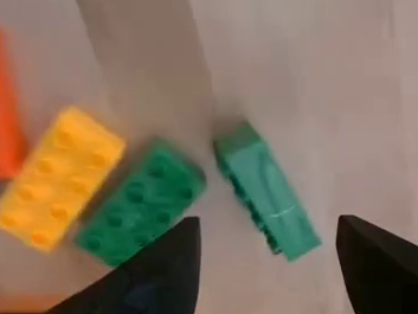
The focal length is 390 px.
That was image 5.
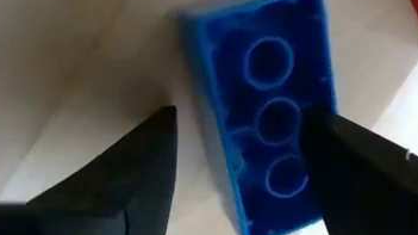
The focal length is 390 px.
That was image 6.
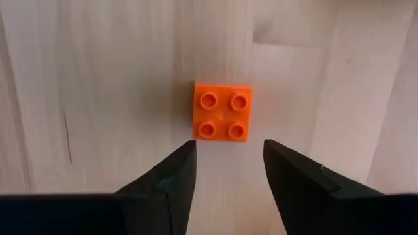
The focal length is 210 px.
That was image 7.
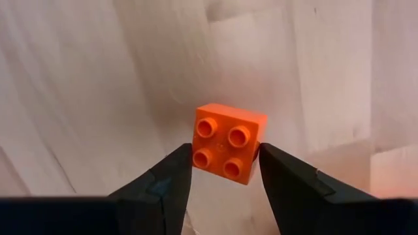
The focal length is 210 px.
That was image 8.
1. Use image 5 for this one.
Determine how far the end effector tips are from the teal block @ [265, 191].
65 millimetres.
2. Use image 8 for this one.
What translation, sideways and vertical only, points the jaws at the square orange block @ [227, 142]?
Left: 2 millimetres; up: 11 millimetres.
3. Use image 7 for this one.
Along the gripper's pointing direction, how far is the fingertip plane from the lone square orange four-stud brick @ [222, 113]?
12 millimetres.
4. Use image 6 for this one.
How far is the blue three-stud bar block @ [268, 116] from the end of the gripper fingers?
15 millimetres.
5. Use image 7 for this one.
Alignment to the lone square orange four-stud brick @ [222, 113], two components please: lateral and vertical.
Left: 3 millimetres; up: 18 millimetres.
